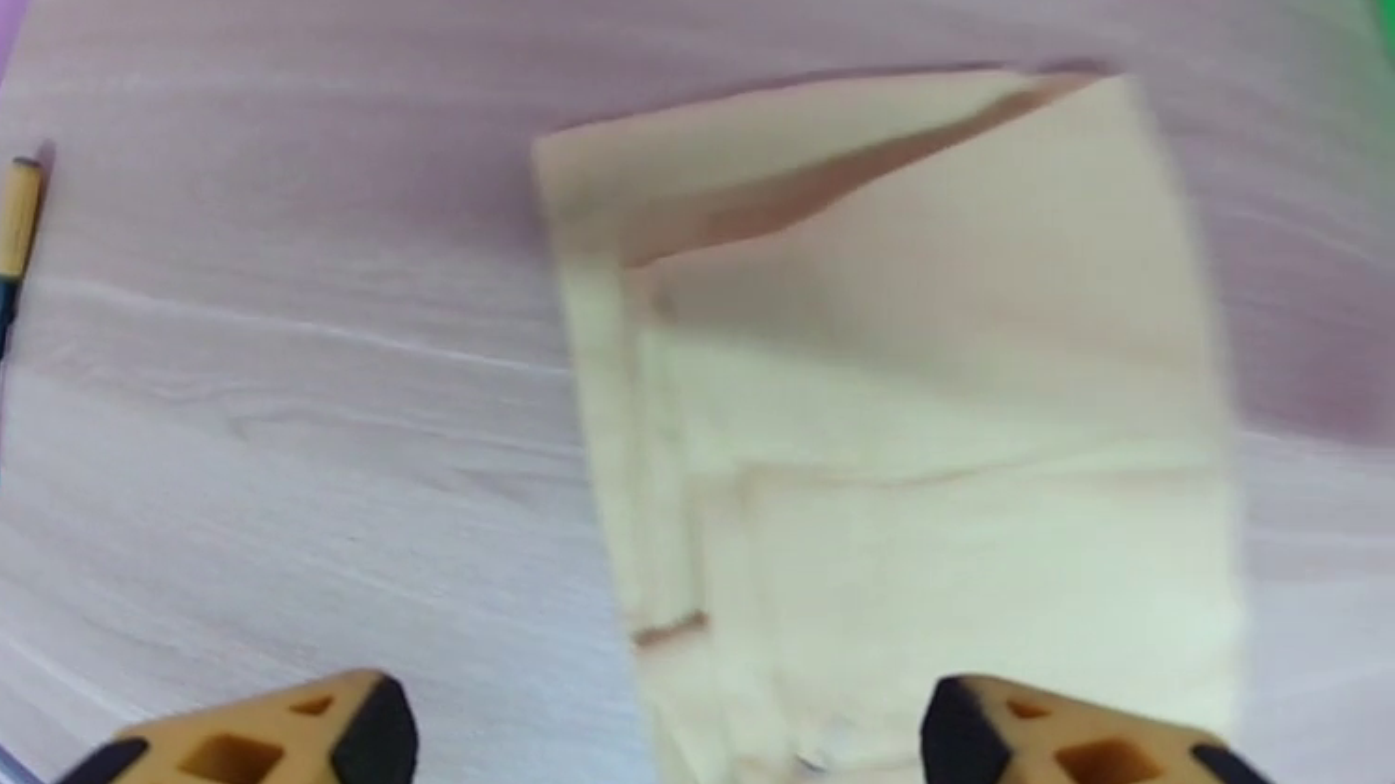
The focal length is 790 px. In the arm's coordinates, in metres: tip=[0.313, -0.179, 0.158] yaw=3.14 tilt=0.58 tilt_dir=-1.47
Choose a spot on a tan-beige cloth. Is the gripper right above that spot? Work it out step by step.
Tan-beige cloth: at (910, 462)
Spot straight below the gripper: (697, 536)
Error right in the image ≈ 0.067 m
Error up in the image ≈ 0.022 m
Image right, in the arm's axes = (cos(yaw), sin(yaw)) = (cos(3.14), sin(3.14)) = (-1.000, 0.002)
Image up, in the arm's axes = (-sin(yaw), cos(yaw)) = (-0.002, -1.000)
Move = error right × image right + error up × image up = 0.067 × (-1.000, 0.002) + 0.022 × (-0.002, -1.000) = (-0.067, -0.022) m
New position = tip + move = (0.313, -0.179) + (-0.067, -0.022) = (0.246, -0.201) m
Distance to move = √((-0.067)² + (-0.022)²) = 0.071 m
Lined up (within 0.02 m)? 0.071 ≥ 0.02, so no
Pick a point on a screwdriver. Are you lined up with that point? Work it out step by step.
Screwdriver: at (6, 292)
Spot straight below the gripper: (697, 536)
Error right in the image ≈ -0.322 m
Error up in the image ≈ 0.083 m
Image right, in the arm's axes = (cos(yaw), sin(yaw)) = (cos(3.14), sin(3.14)) = (-1.000, 0.002)
Image up, in the arm's axes = (-sin(yaw), cos(yaw)) = (-0.002, -1.000)
Move = error right × image right + error up × image up = -0.322 × (-1.000, 0.002) + 0.083 × (-0.002, -1.000) = (0.322, -0.084) m
New position = tip + move = (0.313, -0.179) + (0.322, -0.084) = (0.635, -0.263) m
Distance to move = √(0.322² + (-0.084)²) = 0.333 m
Lined up (within 0.02 m)? 0.333 ≥ 0.02, so no
